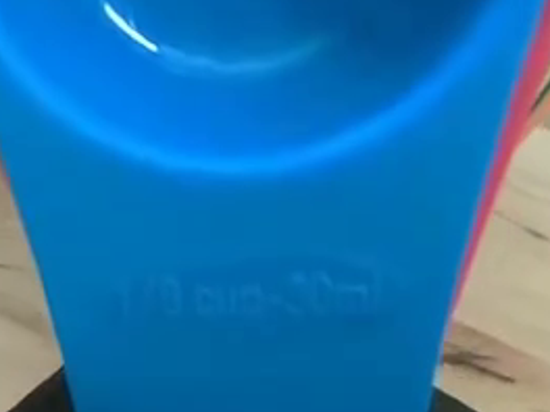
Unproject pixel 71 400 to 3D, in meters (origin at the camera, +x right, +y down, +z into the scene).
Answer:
(-0.022, 0.021, 0.070)

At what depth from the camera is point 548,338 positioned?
0.16 metres

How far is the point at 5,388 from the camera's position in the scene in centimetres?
16.6

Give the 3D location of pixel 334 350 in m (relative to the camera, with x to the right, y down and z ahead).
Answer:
(0.006, 0.014, 0.068)

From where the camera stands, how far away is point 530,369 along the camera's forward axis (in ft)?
0.53

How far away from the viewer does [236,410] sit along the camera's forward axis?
6.9 centimetres

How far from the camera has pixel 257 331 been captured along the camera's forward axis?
67 millimetres

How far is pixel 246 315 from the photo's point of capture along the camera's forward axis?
0.07 m

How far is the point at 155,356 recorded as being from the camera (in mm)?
67

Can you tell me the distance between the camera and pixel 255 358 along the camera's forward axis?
0.07 metres

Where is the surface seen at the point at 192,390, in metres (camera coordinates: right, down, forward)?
(-0.009, 0.019, 0.068)

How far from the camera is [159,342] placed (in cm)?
6.7
